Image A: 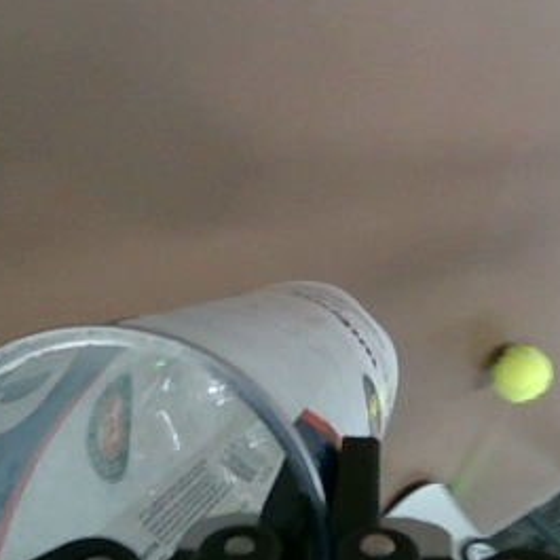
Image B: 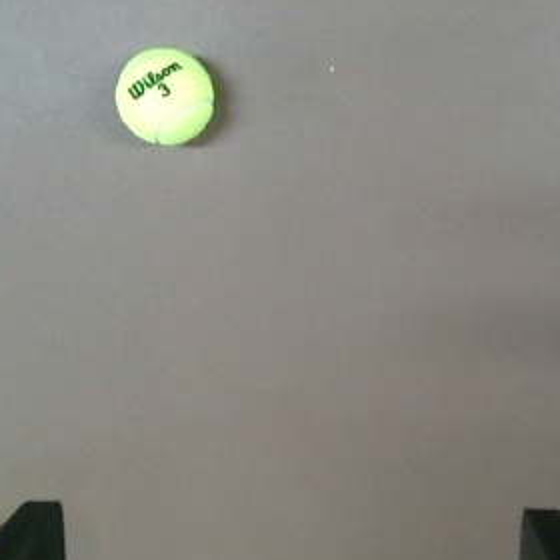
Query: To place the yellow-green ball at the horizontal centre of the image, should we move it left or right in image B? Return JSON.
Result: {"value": "right"}
